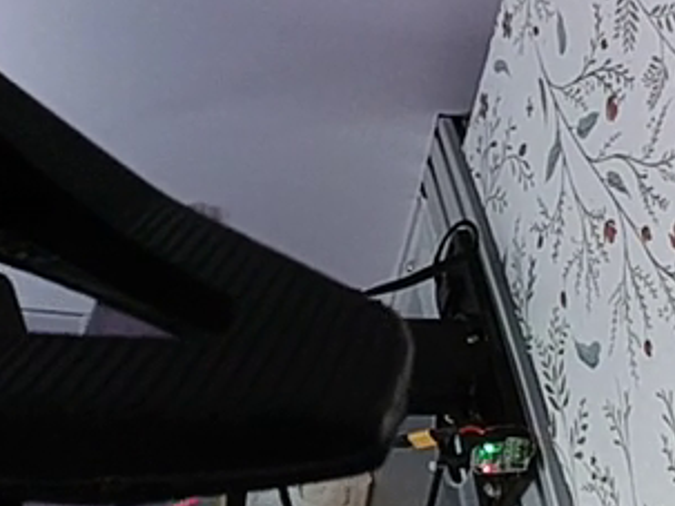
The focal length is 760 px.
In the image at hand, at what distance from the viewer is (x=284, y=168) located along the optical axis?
649 millimetres

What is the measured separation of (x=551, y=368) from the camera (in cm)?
38.9

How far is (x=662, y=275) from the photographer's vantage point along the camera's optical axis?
0.952 ft

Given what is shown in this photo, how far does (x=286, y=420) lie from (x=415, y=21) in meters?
0.541

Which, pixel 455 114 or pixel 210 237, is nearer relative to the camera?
pixel 210 237

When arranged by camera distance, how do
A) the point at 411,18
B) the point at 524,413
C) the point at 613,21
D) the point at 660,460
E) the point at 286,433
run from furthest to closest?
the point at 411,18
the point at 524,413
the point at 613,21
the point at 660,460
the point at 286,433

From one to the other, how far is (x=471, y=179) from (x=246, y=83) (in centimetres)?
19.3

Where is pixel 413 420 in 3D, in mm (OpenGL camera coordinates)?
(49, -107, -478)

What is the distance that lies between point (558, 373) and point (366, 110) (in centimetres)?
30.6

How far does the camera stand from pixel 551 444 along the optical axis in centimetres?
38.1

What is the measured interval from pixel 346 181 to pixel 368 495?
0.348 m

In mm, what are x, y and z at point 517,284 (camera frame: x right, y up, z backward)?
(106, -19, -441)

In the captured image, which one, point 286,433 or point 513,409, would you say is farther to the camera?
point 513,409

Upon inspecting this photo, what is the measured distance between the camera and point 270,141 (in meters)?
0.628

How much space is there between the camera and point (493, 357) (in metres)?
0.453

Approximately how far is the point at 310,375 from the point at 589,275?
1.051 feet

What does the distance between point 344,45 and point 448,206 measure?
0.147 metres

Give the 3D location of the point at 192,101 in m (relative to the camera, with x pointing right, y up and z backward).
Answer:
(-0.116, 0.121, -0.595)

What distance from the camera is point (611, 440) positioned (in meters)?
0.322

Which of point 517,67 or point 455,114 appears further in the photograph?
point 455,114

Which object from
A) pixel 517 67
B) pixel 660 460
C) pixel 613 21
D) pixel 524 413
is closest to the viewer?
pixel 660 460

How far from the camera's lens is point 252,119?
611 mm

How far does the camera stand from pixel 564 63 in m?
0.382
